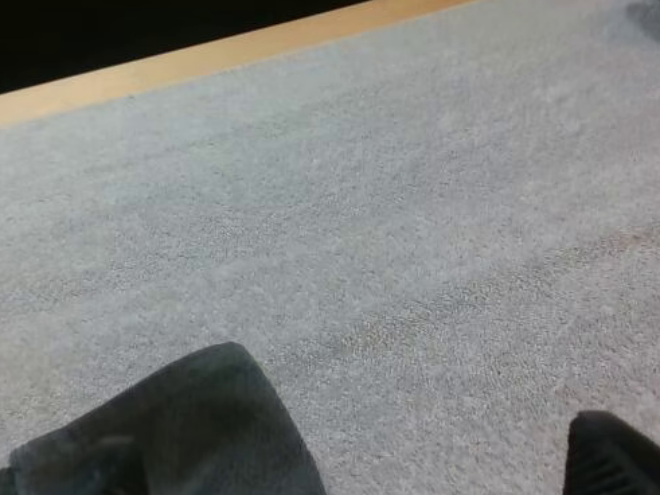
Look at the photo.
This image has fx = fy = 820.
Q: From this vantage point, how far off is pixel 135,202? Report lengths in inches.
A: roughly 16.6in
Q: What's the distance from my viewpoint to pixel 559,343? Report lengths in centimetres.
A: roughly 33.7cm
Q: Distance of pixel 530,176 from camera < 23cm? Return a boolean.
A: false
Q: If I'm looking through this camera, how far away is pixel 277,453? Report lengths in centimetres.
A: roughly 30.8cm
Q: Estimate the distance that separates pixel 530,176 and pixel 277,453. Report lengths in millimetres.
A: roughly 196mm
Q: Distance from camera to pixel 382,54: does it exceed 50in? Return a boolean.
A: false
